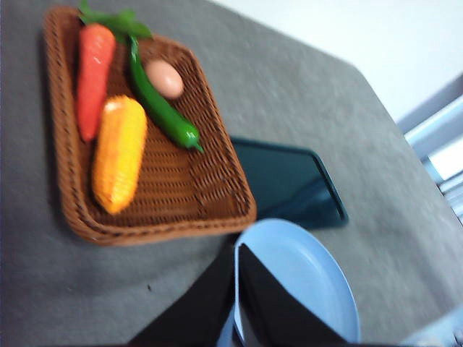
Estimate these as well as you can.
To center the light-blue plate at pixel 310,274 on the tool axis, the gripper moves 0.101 m to the right and 0.218 m down.
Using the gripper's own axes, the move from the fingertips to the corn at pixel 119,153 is 0.113 m to the left, 0.021 m down and 0.196 m forward.
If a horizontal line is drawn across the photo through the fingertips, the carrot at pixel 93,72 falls above it.
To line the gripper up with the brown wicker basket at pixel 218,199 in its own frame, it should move 0.023 m to the left and 0.094 m down.
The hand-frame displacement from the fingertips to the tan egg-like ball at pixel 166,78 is 0.095 m to the left, 0.037 m up and 0.348 m forward.
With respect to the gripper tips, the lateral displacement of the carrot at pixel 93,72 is 0.157 m to the left.
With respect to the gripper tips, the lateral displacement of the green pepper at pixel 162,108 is 0.095 m to the left.
